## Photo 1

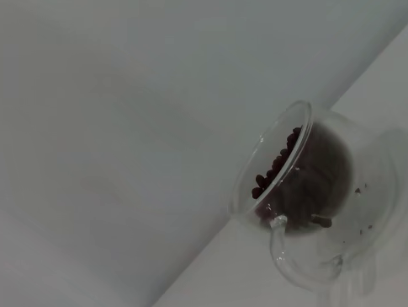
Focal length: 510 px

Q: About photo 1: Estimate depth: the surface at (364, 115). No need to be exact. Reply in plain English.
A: Depth: 412 mm.
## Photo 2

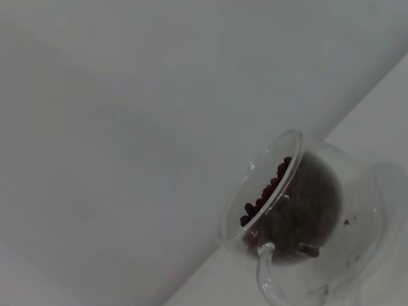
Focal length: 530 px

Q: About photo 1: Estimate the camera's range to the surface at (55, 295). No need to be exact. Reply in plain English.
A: I'd estimate 676 mm.
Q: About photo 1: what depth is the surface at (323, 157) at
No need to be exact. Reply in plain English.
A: It's roughly 287 mm from the lens.
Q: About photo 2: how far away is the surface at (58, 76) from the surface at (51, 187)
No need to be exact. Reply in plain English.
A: It's about 126 mm.
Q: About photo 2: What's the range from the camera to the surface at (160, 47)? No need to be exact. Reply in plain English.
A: 518 mm from the camera.
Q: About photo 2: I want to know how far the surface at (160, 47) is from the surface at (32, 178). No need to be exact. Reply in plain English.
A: Best guess: 209 mm.
